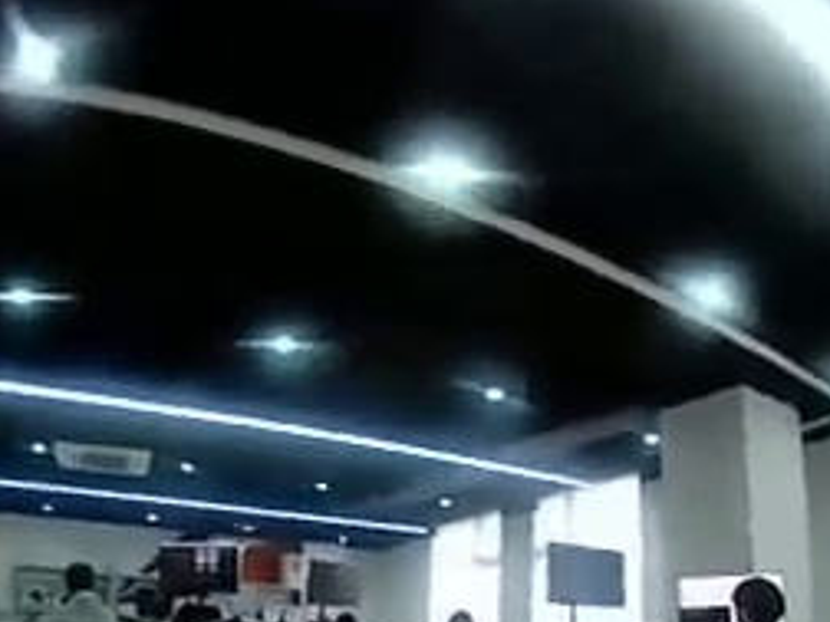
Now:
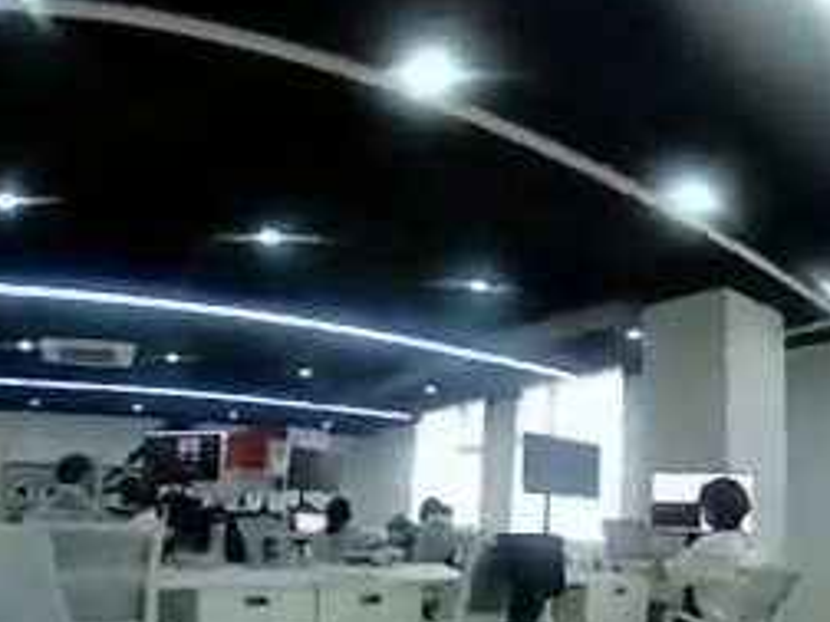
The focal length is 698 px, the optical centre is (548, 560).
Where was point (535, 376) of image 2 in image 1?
[552, 486]
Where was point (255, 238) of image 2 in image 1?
[271, 345]
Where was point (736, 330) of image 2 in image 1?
[753, 428]
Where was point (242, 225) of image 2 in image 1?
[258, 330]
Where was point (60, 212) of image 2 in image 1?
[76, 310]
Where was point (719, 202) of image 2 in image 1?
[732, 300]
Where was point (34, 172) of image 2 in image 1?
[50, 267]
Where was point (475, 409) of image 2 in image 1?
[492, 522]
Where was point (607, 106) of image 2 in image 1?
[621, 205]
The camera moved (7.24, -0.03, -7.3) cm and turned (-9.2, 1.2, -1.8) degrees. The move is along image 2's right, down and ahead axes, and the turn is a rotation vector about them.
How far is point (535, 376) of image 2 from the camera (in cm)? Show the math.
Match in image 1: (552, 486)
Lens distortion: small
With the camera's turn undone = (552, 486) rotated by (9.2, -1.2, 1.8) degrees = (541, 370)
Disparity in x = 541 − 535 = 6 px, too small to triangulate
Depth by eye ≈ 661.7 cm
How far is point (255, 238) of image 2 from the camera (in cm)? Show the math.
Match in image 1: (271, 345)
Lens distortion: too large to triangulate
Depth by eye ≈ 402.6 cm
